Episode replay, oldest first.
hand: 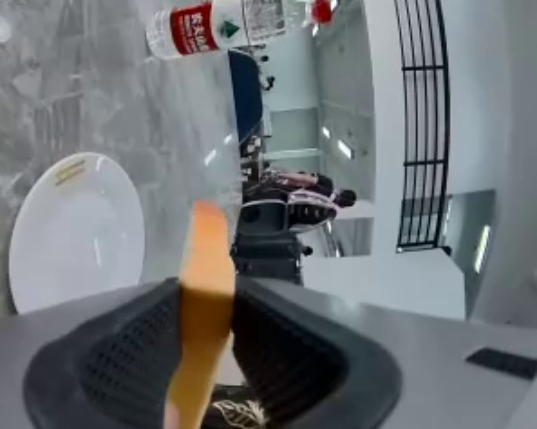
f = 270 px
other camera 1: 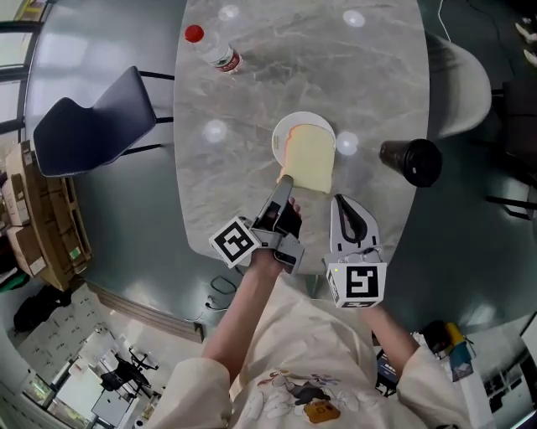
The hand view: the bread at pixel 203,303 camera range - 0.3 feet
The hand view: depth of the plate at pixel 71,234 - 0.5 feet
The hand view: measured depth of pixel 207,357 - 0.4 feet
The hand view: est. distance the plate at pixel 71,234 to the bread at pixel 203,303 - 0.4 feet
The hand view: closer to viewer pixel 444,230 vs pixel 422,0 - pixel 422,0
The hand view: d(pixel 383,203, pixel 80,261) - 14.8 feet
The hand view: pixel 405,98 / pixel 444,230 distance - 7.4 feet
